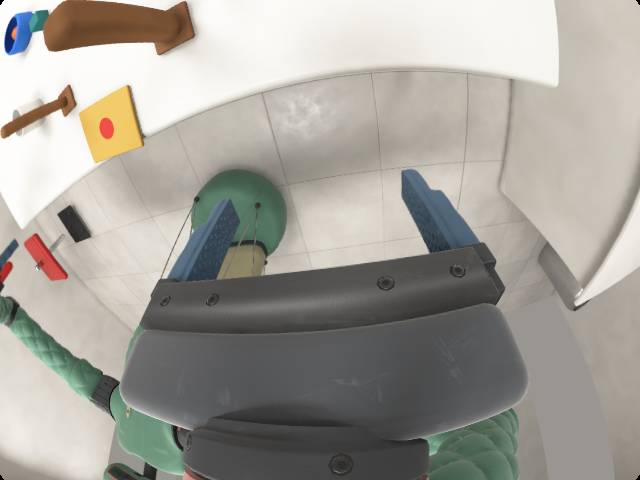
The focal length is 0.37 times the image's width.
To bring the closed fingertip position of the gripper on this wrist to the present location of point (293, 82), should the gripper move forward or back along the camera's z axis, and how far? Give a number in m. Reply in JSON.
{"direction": "forward", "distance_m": 0.140}

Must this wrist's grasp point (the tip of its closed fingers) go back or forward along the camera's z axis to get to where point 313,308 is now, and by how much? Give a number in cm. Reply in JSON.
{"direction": "back", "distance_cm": 9.2}

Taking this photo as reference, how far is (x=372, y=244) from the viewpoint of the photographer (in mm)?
1516

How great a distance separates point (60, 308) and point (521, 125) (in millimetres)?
4379

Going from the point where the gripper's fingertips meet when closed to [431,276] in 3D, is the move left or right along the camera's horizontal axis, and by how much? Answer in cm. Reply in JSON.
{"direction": "right", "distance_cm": 3.3}

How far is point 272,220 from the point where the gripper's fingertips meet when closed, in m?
1.01

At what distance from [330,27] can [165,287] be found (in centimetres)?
34.7

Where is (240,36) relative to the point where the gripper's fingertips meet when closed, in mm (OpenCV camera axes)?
(-107, -253, 83)

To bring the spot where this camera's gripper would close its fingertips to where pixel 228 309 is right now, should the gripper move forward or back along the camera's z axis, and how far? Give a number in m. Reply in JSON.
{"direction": "back", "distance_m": 0.088}

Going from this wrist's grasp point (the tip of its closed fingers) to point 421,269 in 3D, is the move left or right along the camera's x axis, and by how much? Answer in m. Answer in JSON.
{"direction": "right", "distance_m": 0.031}

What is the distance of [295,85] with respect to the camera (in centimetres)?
90.9

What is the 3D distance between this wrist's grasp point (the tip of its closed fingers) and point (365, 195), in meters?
1.18

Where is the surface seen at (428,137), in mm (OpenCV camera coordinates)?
(551, -520, 1052)

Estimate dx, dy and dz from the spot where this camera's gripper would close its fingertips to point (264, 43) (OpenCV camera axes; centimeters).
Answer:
(-7.3, -24.0, 9.3)

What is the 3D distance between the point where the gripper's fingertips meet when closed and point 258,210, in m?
0.99

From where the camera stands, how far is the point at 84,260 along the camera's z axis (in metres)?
1.68

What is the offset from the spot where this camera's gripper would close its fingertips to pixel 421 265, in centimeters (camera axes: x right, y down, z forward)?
(3.1, 3.5, -8.8)

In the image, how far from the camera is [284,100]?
0.95 meters

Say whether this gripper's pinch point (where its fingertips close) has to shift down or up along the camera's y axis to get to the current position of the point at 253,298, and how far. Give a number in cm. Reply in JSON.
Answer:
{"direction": "down", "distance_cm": 4.5}

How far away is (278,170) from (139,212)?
106.6 centimetres
